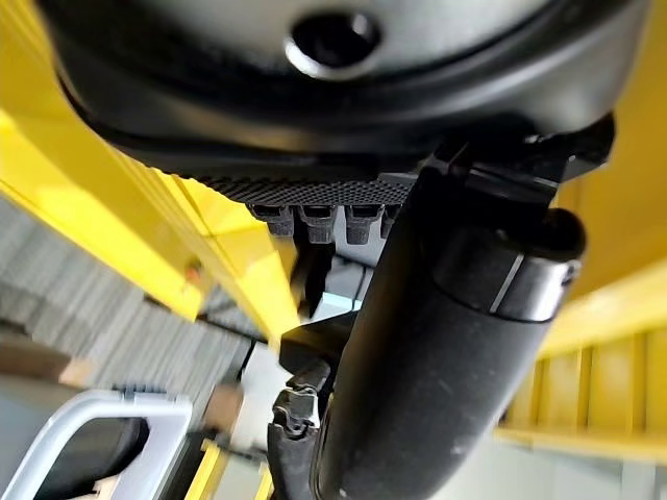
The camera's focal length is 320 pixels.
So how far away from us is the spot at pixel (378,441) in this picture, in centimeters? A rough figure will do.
About 8 centimeters from the camera.
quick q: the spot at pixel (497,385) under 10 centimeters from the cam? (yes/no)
Yes.
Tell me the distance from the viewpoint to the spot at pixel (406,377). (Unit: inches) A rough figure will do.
It's 3 inches away.
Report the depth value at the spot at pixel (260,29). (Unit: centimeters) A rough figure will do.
The camera is 4 centimeters from the spot at pixel (260,29).
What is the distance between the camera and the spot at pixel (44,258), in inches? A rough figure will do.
Maybe 29 inches.
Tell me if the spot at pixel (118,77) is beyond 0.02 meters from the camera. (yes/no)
Yes.
